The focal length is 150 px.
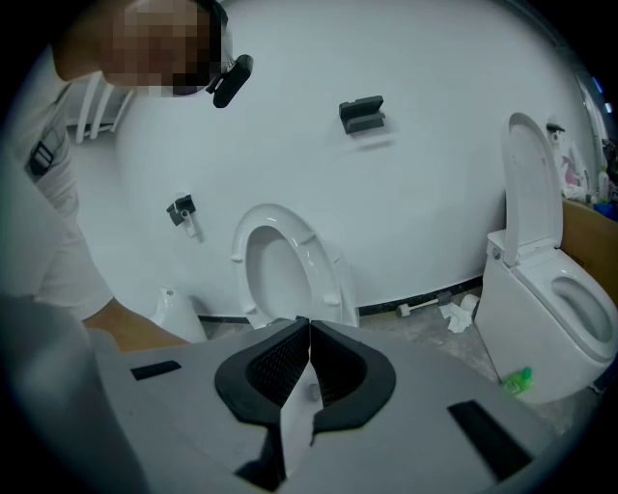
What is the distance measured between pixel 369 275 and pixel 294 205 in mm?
535

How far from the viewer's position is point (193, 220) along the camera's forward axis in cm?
80.9

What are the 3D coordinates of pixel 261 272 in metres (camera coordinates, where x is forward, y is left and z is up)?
(0.471, 0.164, -0.082)

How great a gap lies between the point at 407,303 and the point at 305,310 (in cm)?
69.0

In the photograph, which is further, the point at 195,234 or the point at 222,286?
the point at 222,286

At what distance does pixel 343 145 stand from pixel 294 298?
631mm

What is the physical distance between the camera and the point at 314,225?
27.30 inches

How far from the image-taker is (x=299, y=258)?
1.284 ft

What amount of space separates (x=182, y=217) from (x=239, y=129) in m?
0.602

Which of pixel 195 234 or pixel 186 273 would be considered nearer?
pixel 195 234

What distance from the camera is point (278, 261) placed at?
0.446 meters

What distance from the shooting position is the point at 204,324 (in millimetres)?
1265

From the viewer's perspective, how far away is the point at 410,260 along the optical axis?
26.65 inches

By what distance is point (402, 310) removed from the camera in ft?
2.452

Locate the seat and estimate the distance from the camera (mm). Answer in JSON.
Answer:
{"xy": [275, 215], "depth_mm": 402}

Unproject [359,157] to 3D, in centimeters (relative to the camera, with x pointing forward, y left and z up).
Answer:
(53.8, -20.7, 38.0)

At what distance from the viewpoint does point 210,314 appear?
4.079 ft

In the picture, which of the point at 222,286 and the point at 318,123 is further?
the point at 222,286
